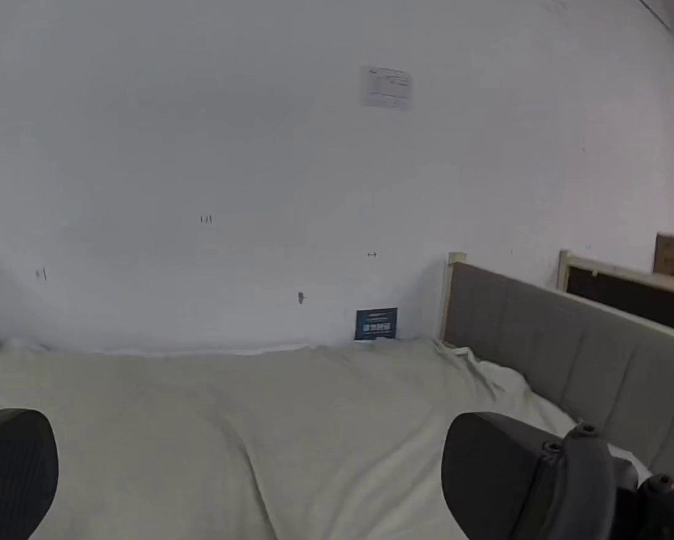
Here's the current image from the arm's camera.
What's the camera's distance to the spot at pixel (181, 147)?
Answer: 102.5 cm.
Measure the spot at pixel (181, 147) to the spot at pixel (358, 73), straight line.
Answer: 70.8 cm.
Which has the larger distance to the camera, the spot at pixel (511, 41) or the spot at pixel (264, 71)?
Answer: The spot at pixel (511, 41).
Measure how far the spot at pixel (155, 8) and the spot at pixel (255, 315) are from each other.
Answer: 119.6 cm.
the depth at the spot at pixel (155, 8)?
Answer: 88.2 cm.
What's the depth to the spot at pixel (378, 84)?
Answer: 120.3 cm.
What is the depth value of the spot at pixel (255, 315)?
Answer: 121.5 cm.
